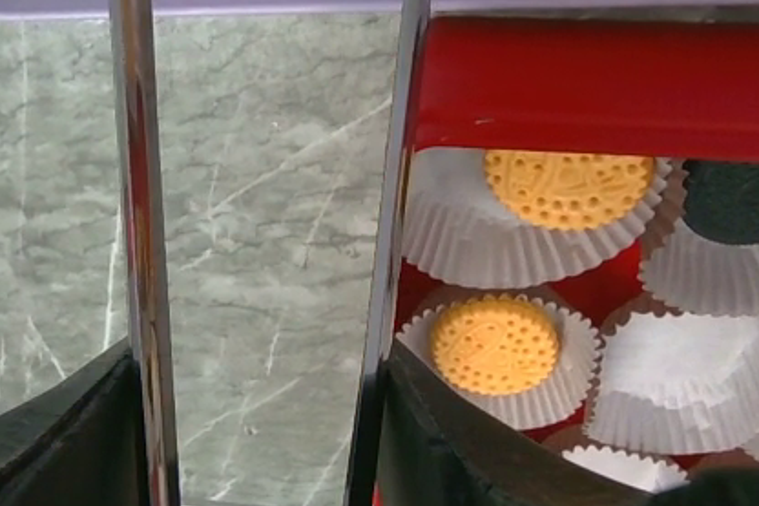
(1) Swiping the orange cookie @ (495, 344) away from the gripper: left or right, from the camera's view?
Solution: Right
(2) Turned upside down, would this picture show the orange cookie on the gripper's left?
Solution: Yes
